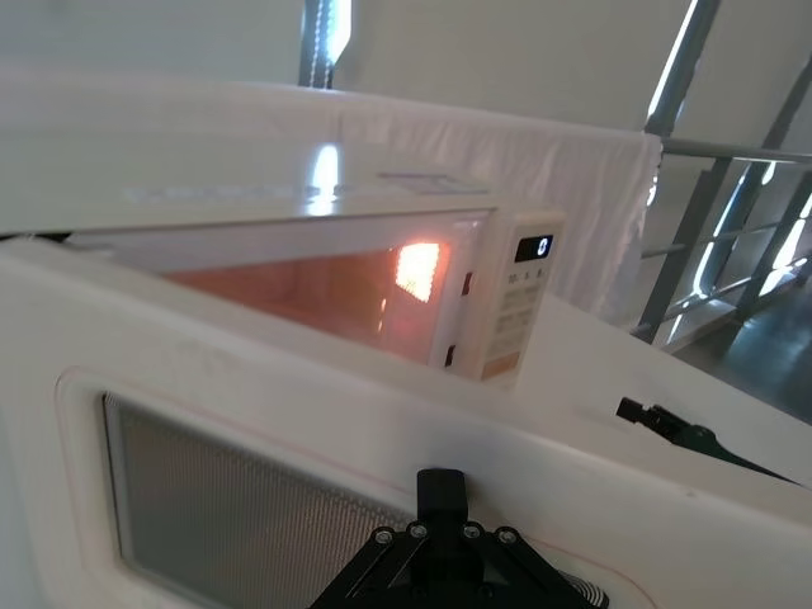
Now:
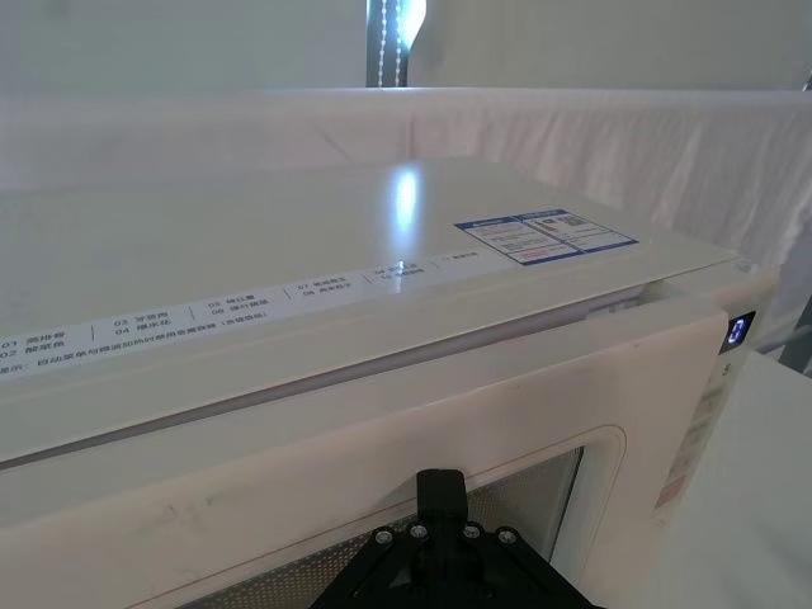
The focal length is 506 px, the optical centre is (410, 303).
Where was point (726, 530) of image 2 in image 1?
[550, 405]
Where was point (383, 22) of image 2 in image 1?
[316, 40]
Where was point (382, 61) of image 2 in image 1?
[314, 71]
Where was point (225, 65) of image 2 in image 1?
[183, 57]
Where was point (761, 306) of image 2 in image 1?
[558, 233]
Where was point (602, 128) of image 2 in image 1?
[481, 139]
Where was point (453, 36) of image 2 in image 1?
[370, 57]
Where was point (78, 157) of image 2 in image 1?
[86, 111]
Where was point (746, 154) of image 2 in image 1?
[589, 172]
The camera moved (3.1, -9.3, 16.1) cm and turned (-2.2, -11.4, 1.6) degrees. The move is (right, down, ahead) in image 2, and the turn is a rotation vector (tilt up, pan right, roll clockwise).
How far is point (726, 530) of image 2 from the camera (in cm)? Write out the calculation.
Match in image 1: (550, 405)
Lens distortion: small
With the camera's turn undone = (550, 405) rotated by (2.2, 11.4, -1.6) degrees = (668, 387)
Shift in y = 387 - 530 = -143 px
Pixels from centre = 387 - 303 = 84 px
Depth = (focal length × move down - pixels from centre × move ahead) / shift = (506 × (-9.3) - 84 × 16.1) / (-143) = (-4705.8 - 1352.4) / (-143) = -6058.2 / (-143) = 42.4 cm
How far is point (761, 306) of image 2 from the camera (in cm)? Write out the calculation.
Match in image 1: (558, 233)
Lens distortion: small
With the camera's turn undone = (558, 233) rotated by (2.2, 11.4, -1.6) degrees = (675, 200)
Shift in y = 200 - 306 = -106 px
Pixels from centre = 200 - 303 = -103 px
Depth = (focal length × move down - pixels from centre × move ahead) / shift = (506 × (-9.3) - (-103) × 16.1) / (-106) = (-4705.8 - (-1658.3)) / (-106) = -3047.5 / (-106) = 28.8 cm
